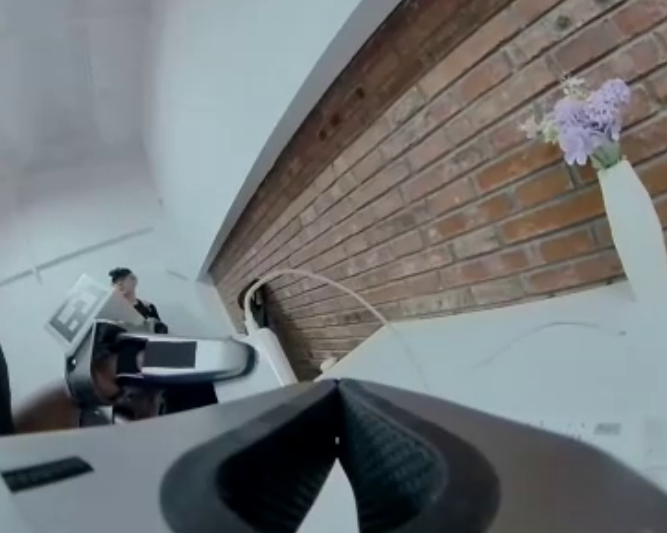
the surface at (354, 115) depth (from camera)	688mm.
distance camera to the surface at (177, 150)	1565mm.
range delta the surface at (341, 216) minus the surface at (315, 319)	-404mm.
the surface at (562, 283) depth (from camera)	459mm.
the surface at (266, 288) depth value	1612mm.
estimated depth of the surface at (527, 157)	429mm.
